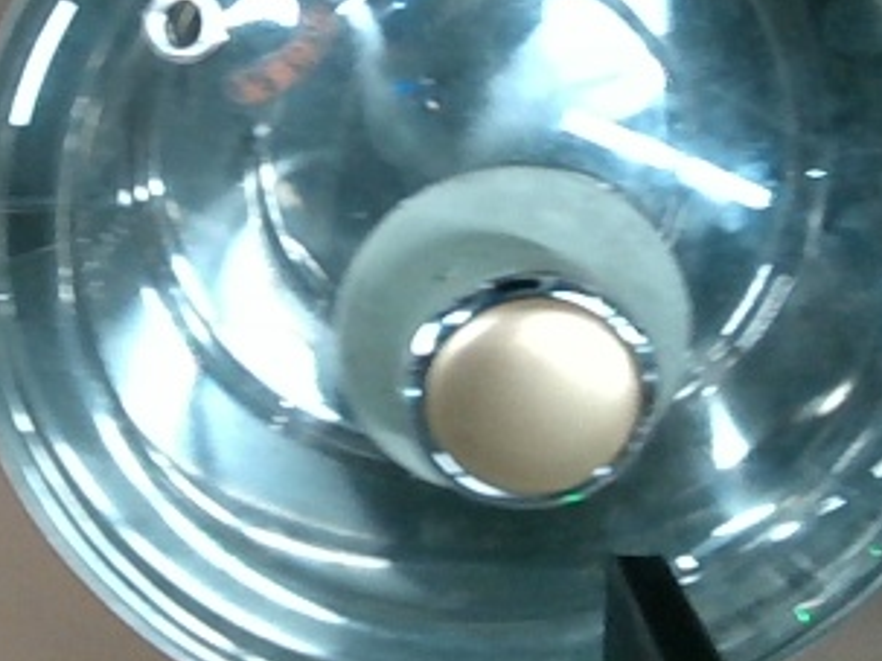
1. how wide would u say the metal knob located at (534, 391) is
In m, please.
Side to side, the width of the metal knob located at (534, 391) is about 0.036 metres.
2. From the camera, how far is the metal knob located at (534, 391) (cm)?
Seen from the camera, the metal knob located at (534, 391) lies at a depth of 19.0 centimetres.
